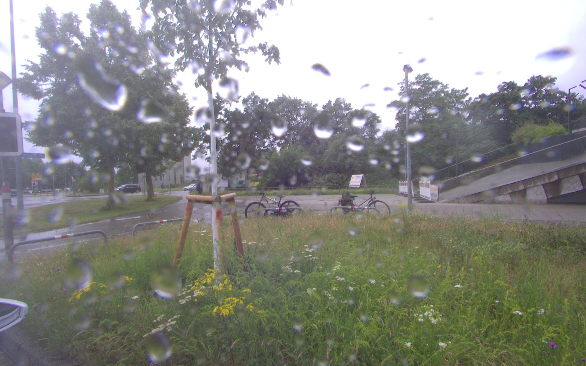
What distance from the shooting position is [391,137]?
43.7 metres

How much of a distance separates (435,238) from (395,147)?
3902 centimetres

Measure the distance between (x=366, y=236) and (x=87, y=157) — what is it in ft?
80.0

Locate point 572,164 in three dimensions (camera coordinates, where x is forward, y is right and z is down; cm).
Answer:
(1302, 1212, -101)

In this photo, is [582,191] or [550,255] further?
[582,191]

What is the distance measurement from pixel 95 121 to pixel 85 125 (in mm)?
853

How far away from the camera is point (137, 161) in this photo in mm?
26270

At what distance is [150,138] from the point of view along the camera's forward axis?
15.8 m

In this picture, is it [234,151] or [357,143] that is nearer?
[357,143]

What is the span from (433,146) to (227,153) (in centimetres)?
3414

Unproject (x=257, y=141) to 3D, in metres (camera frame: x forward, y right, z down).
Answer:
(55.62, -6.66, -8.44)

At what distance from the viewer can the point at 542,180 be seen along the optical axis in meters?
12.9

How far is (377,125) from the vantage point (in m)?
47.1

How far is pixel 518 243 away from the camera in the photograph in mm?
4748

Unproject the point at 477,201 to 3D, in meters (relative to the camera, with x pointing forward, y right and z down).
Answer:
(14.26, 8.75, 0.59)

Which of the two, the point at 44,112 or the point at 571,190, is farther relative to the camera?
the point at 44,112

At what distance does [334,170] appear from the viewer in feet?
139

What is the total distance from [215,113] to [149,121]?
1624 cm

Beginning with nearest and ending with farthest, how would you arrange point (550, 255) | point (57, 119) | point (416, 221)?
point (550, 255) < point (416, 221) < point (57, 119)

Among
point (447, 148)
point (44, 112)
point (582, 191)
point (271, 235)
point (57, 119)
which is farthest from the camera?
point (447, 148)

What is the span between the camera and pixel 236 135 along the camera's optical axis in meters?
48.1

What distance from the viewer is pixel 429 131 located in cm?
3933

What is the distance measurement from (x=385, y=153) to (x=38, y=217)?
38817 mm
